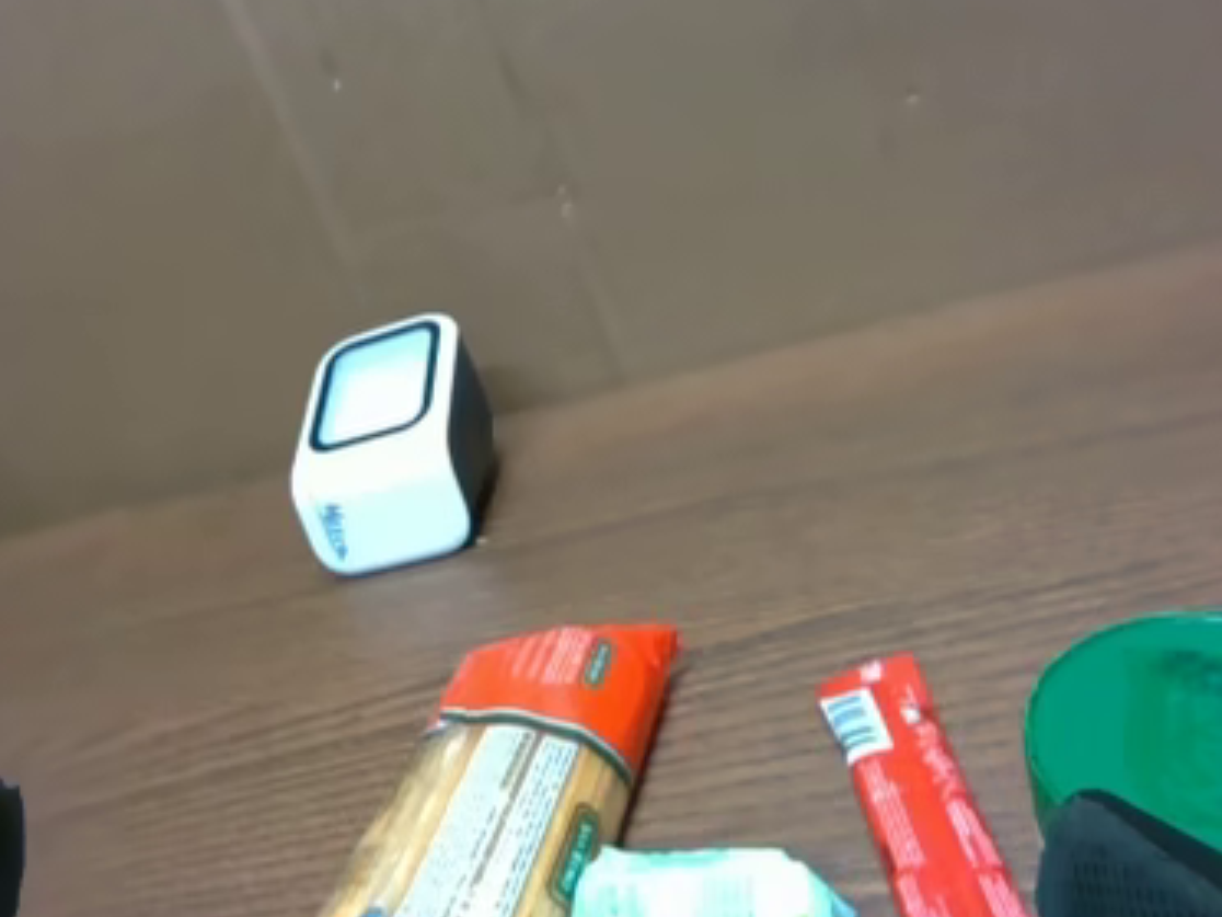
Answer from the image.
Is the scanner narrow enough to go between the gripper's fingers at their full opening of 90 mm?
A) No B) Yes
A
quick one: does the red stick packet at pixel <924, 816> move right or left to get to the scanner?
A) right B) left
B
Does the red stick packet at pixel <924, 816> appear to the left or to the right of the pasta packet at pixel <494, 829> in the frame?
A) left B) right
B
The red stick packet at pixel <924, 816> doesn't move, so does the scanner have to travel farther from the camera or closer to the camera to get to it?
A) farther B) closer
B
Assuming the scanner stays put, should the pasta packet at pixel <494, 829> be carried down or up in the picture to reach it?
A) down B) up
B
which direction in depth does the pasta packet at pixel <494, 829> travel to get to the scanner: farther from the camera or closer to it?
A) farther B) closer
A
vertically in the picture, does the red stick packet at pixel <924, 816> go down or up to reach the scanner?
A) down B) up
B
